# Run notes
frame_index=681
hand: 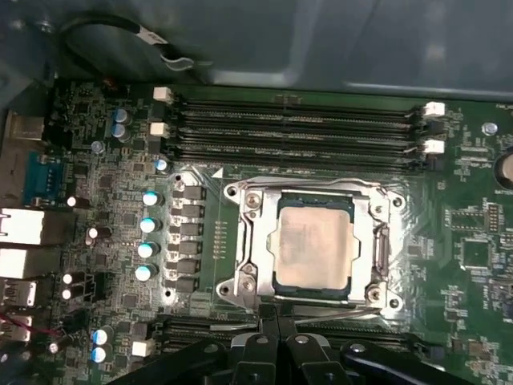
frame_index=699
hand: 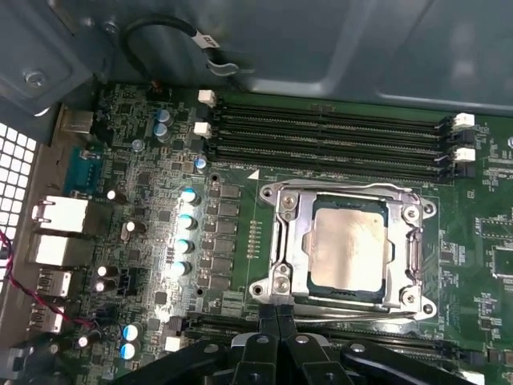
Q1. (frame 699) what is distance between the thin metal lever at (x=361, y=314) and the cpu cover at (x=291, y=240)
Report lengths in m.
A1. 0.055 m

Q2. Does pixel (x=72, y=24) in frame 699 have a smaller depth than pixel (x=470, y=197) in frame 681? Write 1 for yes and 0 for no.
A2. 1

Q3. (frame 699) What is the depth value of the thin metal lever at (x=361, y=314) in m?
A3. 0.172 m

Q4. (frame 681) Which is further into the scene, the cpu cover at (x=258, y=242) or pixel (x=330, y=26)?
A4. the cpu cover at (x=258, y=242)

